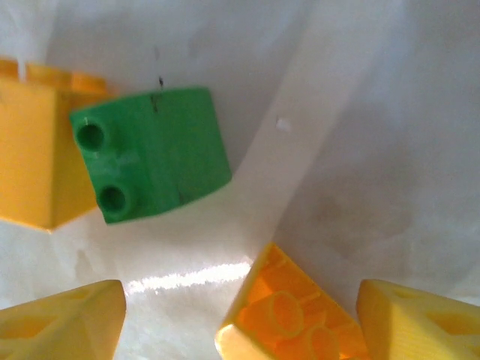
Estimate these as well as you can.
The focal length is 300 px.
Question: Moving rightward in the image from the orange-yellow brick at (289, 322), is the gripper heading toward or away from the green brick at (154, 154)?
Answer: away from

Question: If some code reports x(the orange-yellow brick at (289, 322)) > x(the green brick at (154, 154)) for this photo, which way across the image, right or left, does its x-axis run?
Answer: right

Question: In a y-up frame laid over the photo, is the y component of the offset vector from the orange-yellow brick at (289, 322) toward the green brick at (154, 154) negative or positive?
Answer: positive

